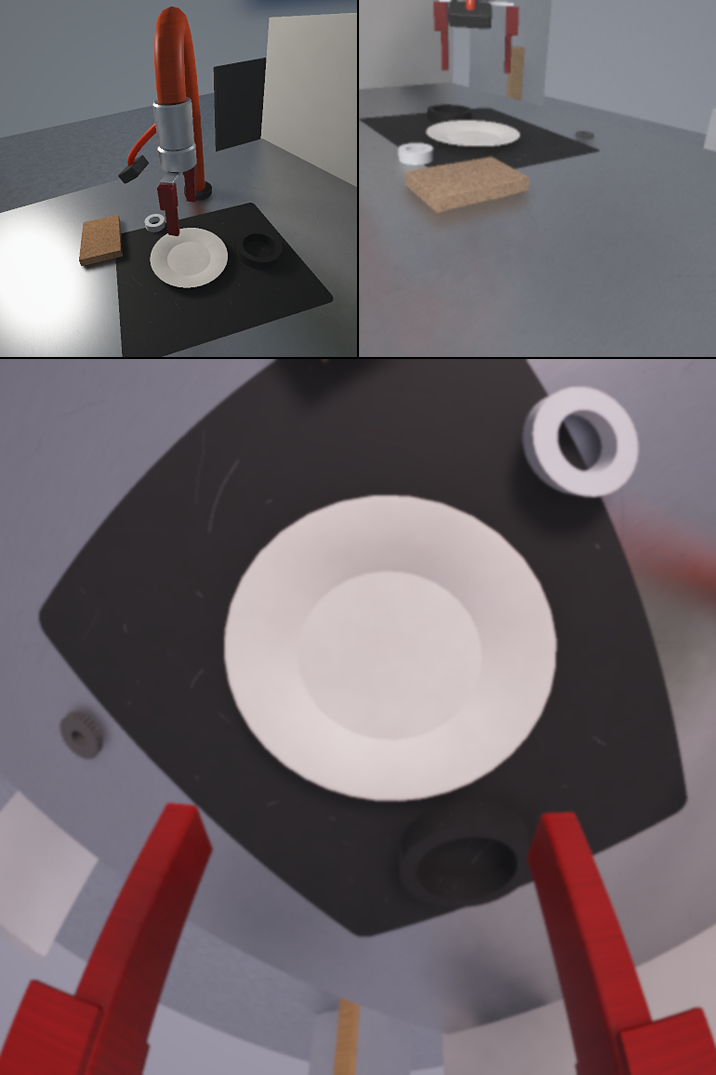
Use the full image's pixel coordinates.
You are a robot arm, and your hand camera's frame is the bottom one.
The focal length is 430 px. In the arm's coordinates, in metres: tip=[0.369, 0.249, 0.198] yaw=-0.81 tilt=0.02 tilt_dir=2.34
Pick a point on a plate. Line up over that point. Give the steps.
Plate: at (390, 647)
Going straight down, the gripper lands at: (384, 660)
Gap right in the image ≈ 0.003 m
Gap up in the image ≈ 0.008 m
Image right, in the arm's axes = (cos(yaw), sin(yaw)) = (cos(-0.81), sin(-0.81)) = (0.689, -0.724)
Image up, in the arm's axes = (-sin(yaw), cos(yaw)) = (0.724, 0.689)
Move = gap right × image right + gap up × image up = 0.003 × (0.689, -0.724) + 0.008 × (0.724, 0.689) = (0.008, 0.003) m
New position = tip + move = (0.369, 0.249) + (0.008, 0.003) = (0.377, 0.252) m
Distance to move = √(0.008² + 0.003²) = 0.009 m
Lined up before the move (within 0.02 m)? 0.009 < 0.02, so yes
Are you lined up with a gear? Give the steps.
Gear: at (73, 738)
Going straight down, the gripper lands at: (384, 660)
Gap right in the image ≈ -0.243 m
Gap up in the image ≈ -0.061 m
Image right, in the arm's axes = (cos(yaw), sin(yaw)) = (cos(-0.81), sin(-0.81)) = (0.689, -0.724)
Image up, in the arm's axes = (-sin(yaw), cos(yaw)) = (0.724, 0.689)
Move = gap right × image right + gap up × image up = -0.243 × (0.689, -0.724) + (-0.061) × (0.724, 0.689) = (-0.212, 0.134) m
New position = tip + move = (0.369, 0.249) + (-0.212, 0.134) = (0.157, 0.383) m
Distance to move = √((-0.212)² + 0.134²) = 0.251 m
Lined up (within 0.02 m)? 0.251 ≥ 0.02, so no
